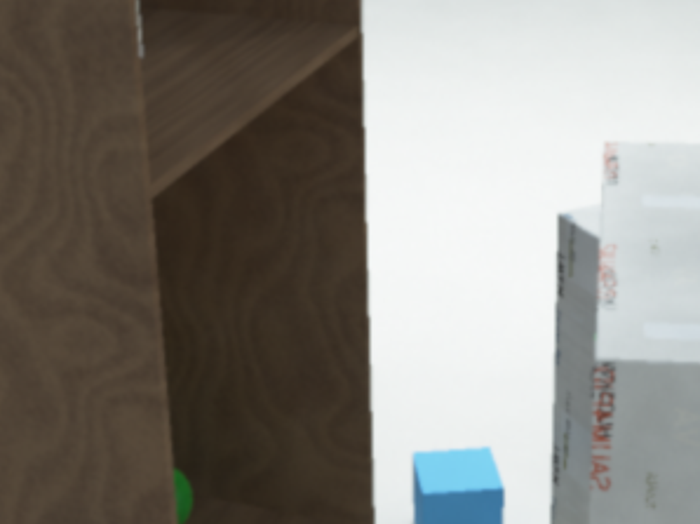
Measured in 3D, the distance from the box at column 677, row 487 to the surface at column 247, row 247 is 38.8 cm.
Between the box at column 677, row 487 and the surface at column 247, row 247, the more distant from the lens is the surface at column 247, row 247.
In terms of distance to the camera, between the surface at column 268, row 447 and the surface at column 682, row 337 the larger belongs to the surface at column 268, row 447.
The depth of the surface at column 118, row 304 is 66.7 cm.
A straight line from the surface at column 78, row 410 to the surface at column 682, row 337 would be 25.9 cm long.
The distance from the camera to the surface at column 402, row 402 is 108.4 cm.
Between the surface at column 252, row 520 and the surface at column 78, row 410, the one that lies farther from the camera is the surface at column 252, row 520.
